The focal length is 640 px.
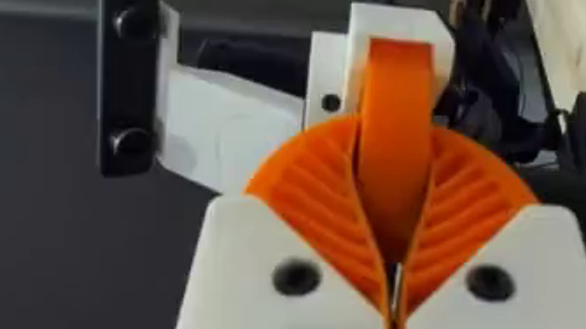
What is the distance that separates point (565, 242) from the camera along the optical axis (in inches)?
5.69

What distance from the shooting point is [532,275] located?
0.446 ft

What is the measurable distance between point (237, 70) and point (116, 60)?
0.063 metres

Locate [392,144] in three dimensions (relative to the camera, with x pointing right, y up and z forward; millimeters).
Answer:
(28, 6, 174)

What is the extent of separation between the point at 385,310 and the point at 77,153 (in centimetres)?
265.5

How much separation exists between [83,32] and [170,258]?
1415 mm

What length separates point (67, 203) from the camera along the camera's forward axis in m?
2.477

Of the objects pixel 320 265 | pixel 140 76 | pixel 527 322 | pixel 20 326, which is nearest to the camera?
pixel 527 322

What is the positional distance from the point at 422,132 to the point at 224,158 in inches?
6.38

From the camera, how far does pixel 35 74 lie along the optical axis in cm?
296.8

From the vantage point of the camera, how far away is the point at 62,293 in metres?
2.224

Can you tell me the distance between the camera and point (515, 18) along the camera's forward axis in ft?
4.727

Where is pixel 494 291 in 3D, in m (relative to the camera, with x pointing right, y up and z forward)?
(0.044, -0.027, 0.137)

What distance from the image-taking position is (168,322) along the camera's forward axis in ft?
7.033

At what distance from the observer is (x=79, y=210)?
2451 millimetres

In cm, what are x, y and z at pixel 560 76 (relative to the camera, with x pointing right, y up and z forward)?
(23.6, 7.7, 53.7)

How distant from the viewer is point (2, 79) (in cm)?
294.3

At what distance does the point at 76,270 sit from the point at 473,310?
2300 mm

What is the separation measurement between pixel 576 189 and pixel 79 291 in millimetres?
2068

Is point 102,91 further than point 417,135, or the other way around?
point 102,91

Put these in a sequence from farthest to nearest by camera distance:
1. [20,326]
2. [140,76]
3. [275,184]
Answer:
1. [20,326]
2. [140,76]
3. [275,184]

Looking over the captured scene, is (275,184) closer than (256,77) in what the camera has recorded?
Yes

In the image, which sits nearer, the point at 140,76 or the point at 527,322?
the point at 527,322
